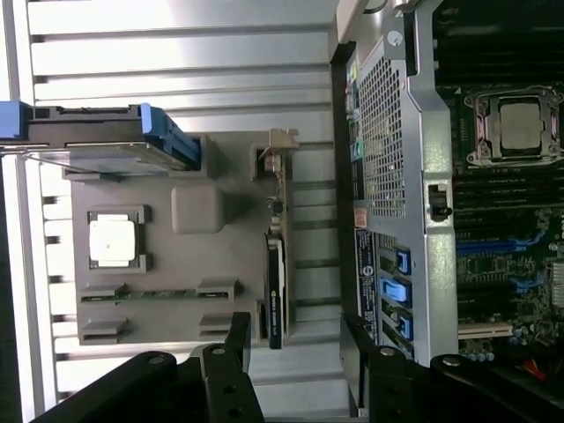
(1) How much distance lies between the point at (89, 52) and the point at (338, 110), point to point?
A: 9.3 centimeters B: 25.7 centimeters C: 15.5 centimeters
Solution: B
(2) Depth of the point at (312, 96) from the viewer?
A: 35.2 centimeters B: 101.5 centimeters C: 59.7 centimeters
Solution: A
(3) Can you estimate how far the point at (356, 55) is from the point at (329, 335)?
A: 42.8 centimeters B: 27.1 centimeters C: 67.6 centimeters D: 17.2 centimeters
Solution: B
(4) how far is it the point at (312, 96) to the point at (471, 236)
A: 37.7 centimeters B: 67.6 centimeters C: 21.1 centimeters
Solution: C
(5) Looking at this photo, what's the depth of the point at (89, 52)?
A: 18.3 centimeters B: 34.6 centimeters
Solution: B
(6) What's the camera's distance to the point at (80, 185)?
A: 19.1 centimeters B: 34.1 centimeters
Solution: B
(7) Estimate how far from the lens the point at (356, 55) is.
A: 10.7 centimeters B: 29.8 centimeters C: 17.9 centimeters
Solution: B
